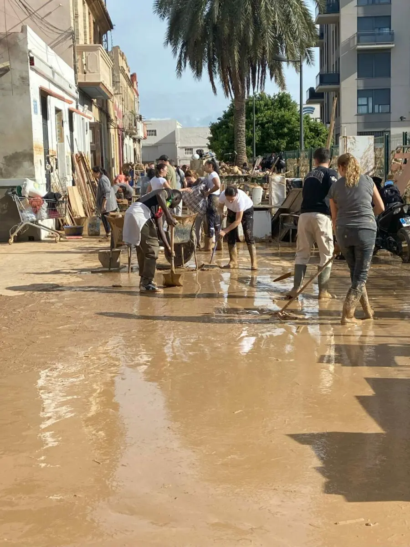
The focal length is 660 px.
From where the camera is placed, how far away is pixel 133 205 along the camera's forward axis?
9.16 m

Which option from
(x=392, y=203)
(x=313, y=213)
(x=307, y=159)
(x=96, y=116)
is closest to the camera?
(x=313, y=213)

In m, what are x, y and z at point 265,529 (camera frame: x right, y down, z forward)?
(0.28, 1.19, 3.07)

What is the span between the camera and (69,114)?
22625 millimetres

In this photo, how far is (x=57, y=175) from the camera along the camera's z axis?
63.6 ft

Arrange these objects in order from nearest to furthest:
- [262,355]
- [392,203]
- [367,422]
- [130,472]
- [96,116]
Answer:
[130,472] → [367,422] → [262,355] → [392,203] → [96,116]

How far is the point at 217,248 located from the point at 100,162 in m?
18.6

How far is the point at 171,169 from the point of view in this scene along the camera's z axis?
52.5 feet

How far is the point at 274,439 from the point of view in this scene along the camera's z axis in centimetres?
417

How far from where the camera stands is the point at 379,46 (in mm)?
47812

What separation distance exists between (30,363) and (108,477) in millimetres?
2598

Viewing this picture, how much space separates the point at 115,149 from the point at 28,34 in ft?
75.1

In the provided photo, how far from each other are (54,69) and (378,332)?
15582 mm

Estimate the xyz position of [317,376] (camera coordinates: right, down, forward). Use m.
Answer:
(0.92, 0.84, 5.42)

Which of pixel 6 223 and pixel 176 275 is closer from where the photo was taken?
pixel 176 275

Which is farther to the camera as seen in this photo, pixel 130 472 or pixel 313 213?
pixel 313 213

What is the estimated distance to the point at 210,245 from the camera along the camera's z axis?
44.8 ft

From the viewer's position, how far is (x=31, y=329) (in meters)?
7.32

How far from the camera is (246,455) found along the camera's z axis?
3.94m

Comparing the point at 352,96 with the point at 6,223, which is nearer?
the point at 6,223

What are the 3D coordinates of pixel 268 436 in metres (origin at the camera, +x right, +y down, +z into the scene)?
(0.40, 1.03, 4.21)

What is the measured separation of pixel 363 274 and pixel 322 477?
12.4 feet

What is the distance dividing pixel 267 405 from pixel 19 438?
1.73 meters
